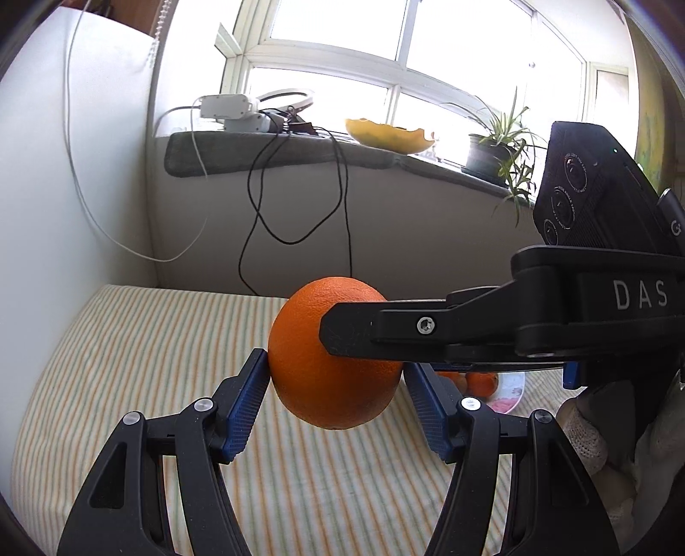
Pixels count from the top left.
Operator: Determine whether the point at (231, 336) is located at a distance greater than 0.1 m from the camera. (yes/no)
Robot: yes
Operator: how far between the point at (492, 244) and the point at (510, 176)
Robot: approx. 0.216 m
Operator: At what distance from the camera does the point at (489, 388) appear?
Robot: approx. 0.215 m
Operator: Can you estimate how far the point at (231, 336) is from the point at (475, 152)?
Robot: approx. 0.668 m
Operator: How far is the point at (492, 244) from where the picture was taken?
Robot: approx. 0.590 m
